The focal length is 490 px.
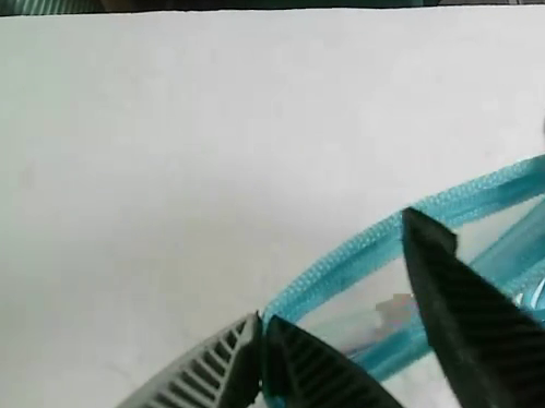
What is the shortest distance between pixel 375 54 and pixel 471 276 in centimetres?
32.3

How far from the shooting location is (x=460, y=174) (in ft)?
1.170

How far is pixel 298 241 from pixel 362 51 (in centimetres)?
17.0

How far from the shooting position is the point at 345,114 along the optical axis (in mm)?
380

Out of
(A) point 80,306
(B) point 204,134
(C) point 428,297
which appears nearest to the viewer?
(C) point 428,297

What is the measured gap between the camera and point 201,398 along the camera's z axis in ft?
0.323

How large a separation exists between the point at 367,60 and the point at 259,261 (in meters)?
0.187

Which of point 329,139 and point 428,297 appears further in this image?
point 329,139

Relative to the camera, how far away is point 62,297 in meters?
0.333

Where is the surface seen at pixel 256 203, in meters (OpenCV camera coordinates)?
(-0.012, 0.000, 0.354)

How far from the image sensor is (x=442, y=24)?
1.339 ft

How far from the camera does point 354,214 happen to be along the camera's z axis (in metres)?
0.348

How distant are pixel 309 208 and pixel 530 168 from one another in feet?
0.676

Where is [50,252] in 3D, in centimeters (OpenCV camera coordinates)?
(-15.3, 3.4, 34.7)

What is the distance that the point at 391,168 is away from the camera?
36.1 cm

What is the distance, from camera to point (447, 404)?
29.7 centimetres

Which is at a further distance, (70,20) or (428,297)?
(70,20)

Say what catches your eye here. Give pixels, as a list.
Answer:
- pouch (354, 250)
